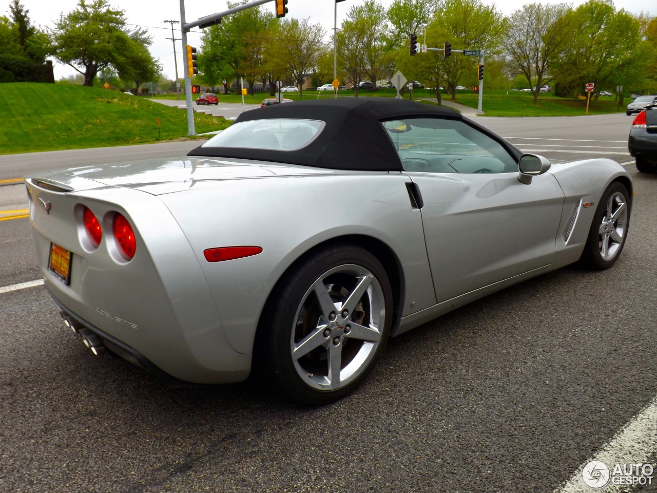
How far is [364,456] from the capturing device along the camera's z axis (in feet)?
6.90

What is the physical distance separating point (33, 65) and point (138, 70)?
1435 cm

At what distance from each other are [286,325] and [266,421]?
49 centimetres

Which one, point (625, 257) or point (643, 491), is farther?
point (625, 257)

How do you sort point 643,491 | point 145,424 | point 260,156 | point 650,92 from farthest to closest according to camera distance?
point 650,92
point 260,156
point 145,424
point 643,491

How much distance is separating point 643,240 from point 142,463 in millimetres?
5086

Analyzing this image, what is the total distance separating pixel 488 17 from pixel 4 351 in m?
61.4

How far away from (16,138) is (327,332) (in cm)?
2510

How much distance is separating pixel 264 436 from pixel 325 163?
1282mm

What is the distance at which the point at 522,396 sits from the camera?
253 cm

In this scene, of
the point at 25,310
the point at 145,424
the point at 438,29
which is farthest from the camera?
the point at 438,29

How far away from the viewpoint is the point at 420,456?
6.89 feet

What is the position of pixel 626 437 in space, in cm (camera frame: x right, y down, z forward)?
(122, 78, 221)

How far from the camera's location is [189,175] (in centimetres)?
241

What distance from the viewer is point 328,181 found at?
2.38 meters

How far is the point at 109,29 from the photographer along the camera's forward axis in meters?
54.1

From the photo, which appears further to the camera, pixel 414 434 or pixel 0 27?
pixel 0 27

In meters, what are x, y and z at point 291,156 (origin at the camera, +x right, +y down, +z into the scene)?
(-0.19, -0.46, 2.74)

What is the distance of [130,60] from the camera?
55625 mm

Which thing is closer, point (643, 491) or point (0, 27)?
point (643, 491)

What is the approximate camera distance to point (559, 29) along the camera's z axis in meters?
57.8

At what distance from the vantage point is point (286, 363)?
2.20 m

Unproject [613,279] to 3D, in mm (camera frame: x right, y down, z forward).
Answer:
(2171, 253, 4129)
